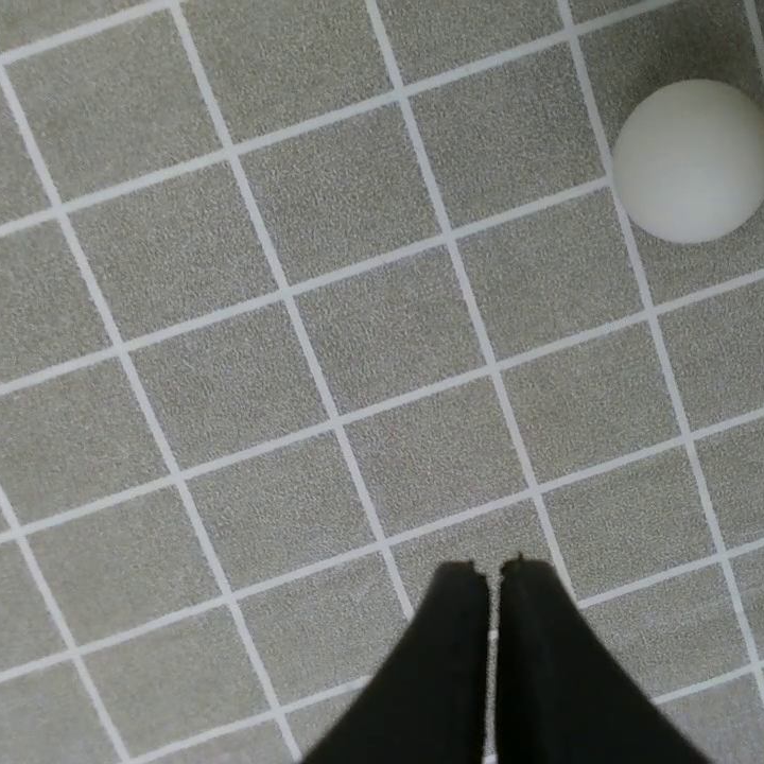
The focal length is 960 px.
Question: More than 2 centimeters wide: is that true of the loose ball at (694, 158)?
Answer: yes

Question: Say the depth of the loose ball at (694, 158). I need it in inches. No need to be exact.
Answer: 9

